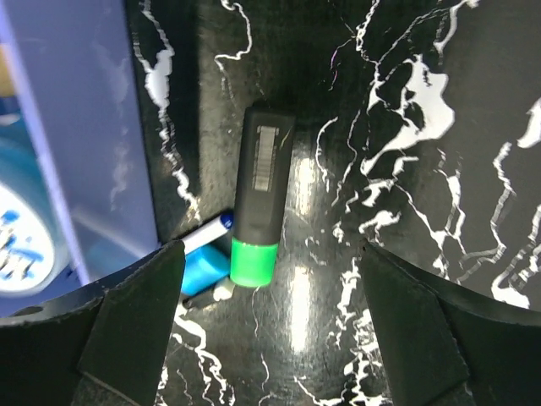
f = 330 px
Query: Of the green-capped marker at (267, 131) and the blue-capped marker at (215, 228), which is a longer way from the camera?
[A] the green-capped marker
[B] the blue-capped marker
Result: [B]
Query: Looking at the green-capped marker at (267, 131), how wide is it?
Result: 1.0 in
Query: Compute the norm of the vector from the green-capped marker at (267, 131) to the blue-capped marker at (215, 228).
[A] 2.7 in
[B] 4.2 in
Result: [A]
